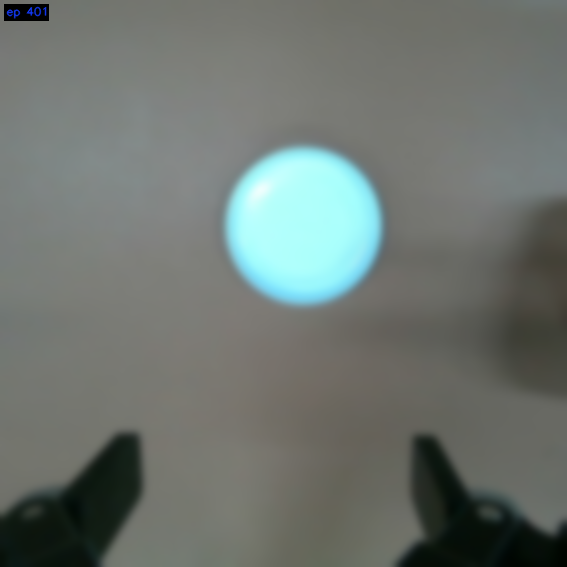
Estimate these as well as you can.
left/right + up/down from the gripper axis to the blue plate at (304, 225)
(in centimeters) right 0.8 centimeters, up 10.2 centimeters
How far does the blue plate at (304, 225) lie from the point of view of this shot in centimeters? 56.5 centimeters
